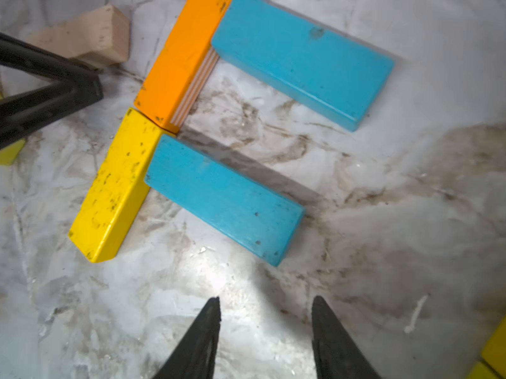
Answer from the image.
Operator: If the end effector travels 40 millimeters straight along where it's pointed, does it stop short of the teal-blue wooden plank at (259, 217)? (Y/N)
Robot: N
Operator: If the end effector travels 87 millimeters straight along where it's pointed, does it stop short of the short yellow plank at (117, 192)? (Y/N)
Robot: N
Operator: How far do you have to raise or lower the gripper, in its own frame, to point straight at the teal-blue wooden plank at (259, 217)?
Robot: up by 30 millimeters
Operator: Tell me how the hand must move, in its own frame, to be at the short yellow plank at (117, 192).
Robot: left by 91 millimeters / up by 28 millimeters / forward by 50 millimeters
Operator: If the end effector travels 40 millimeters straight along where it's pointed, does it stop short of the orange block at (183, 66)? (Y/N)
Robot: Y
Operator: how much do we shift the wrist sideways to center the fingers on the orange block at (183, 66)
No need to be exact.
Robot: left by 48 millimeters
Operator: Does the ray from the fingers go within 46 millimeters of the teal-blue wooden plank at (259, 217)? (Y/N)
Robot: Y
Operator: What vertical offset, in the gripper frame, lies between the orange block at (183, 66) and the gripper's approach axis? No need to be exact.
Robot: up by 92 millimeters
